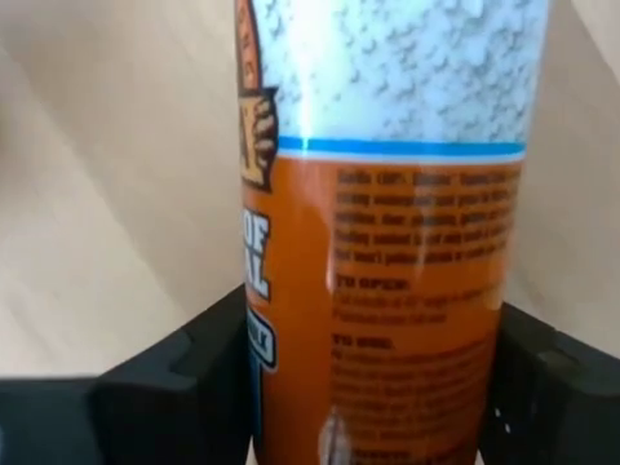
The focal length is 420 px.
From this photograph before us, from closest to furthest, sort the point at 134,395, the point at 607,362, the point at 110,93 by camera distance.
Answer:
1. the point at 134,395
2. the point at 607,362
3. the point at 110,93

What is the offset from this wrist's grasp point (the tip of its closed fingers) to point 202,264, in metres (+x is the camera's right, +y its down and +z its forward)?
(-0.047, -0.009, 0.022)

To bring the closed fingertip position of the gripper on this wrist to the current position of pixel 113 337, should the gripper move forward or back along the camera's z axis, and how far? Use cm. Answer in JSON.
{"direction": "forward", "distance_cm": 2.9}

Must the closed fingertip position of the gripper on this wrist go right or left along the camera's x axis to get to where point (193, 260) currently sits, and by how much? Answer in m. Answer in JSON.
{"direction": "left", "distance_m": 0.049}

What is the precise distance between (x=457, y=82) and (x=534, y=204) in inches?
3.17

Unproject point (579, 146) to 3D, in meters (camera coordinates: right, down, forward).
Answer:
(0.075, -0.024, 0.113)

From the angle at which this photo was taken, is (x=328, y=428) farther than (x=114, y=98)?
No

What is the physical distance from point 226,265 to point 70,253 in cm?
5.1

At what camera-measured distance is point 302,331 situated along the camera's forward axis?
61 millimetres

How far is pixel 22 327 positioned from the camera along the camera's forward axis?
14.1 centimetres

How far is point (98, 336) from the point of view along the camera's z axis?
0.138m

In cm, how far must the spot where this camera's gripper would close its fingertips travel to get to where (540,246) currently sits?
5.6

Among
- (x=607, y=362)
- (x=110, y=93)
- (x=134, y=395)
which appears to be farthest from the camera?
(x=110, y=93)

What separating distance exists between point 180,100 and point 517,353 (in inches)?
4.30

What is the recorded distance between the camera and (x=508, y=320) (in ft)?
0.254

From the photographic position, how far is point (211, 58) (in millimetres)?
122

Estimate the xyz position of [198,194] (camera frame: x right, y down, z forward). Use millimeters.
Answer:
(-34, -11, 128)

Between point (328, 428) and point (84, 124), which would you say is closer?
point (328, 428)

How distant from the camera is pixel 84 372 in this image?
0.140 meters

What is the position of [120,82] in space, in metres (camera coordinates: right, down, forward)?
(-0.056, -0.045, 0.126)

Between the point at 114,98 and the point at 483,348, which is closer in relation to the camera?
the point at 483,348

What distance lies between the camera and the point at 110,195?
5.15 inches

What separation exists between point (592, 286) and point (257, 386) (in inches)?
3.99

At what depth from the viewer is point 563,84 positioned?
112 millimetres

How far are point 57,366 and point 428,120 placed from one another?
0.146 metres

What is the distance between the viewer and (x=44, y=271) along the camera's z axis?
137 mm
